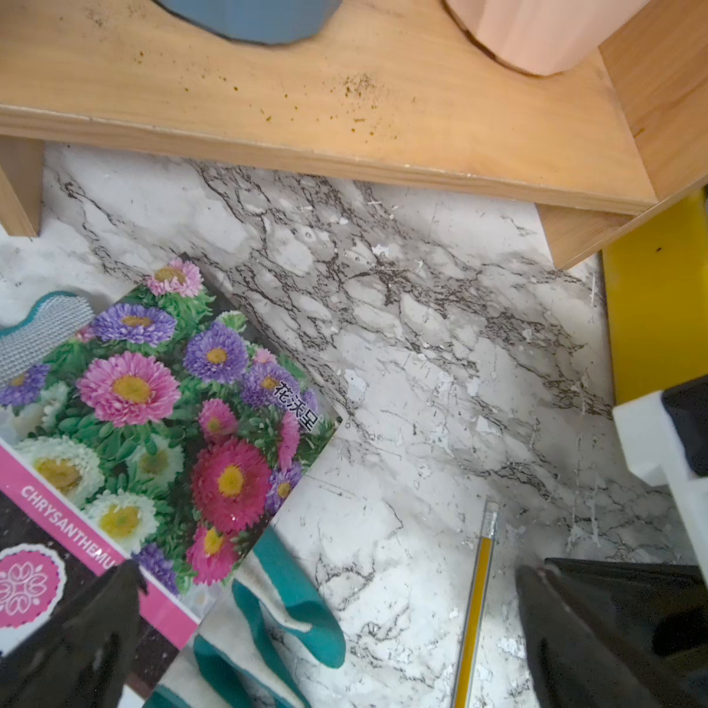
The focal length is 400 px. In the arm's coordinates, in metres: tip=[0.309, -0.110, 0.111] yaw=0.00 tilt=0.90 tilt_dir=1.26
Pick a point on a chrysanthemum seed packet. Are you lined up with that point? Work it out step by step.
Chrysanthemum seed packet: pixel (141, 451)
Where the gripper would land if lowered straight down: (254, 560)
Gap right in the picture ≈ -0.049 m
Gap up in the picture ≈ 0.039 m
Picture right, in the arm's axes = (cos(yaw), sin(yaw)) = (cos(0.00), sin(0.00)) = (1.000, 0.000)
Picture up, in the arm's axes = (-sin(yaw), cos(yaw)) = (0.000, 1.000)
Move = gap right × picture right + gap up × picture up = -0.049 × (1.000, 0.000) + 0.039 × (0.000, 1.000) = (-0.049, 0.039) m
New position = tip + move = (0.309, -0.110) + (-0.049, 0.039) = (0.260, -0.071) m
Length of the move = √((-0.049)² + 0.039²) = 0.063 m
Lined up (within 0.02 m)? 0.063 ≥ 0.02, so no
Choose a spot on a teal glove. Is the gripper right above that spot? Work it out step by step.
Teal glove: pixel (232, 647)
Where the gripper would land if lowered straight down: (254, 560)
Gap right in the picture ≈ -0.008 m
Gap up in the picture ≈ -0.028 m
Picture right, in the arm's axes = (cos(yaw), sin(yaw)) = (cos(0.00), sin(0.00)) = (1.000, 0.000)
Picture up, in the arm's axes = (-sin(yaw), cos(yaw)) = (0.000, 1.000)
Move = gap right × picture right + gap up × picture up = -0.008 × (1.000, 0.000) + (-0.028) × (0.000, 1.000) = (-0.008, -0.028) m
New position = tip + move = (0.309, -0.110) + (-0.008, -0.028) = (0.301, -0.138) m
Length of the move = √((-0.008)² + (-0.028)²) = 0.029 m
Lined up (within 0.02 m)? 0.029 ≥ 0.02, so no
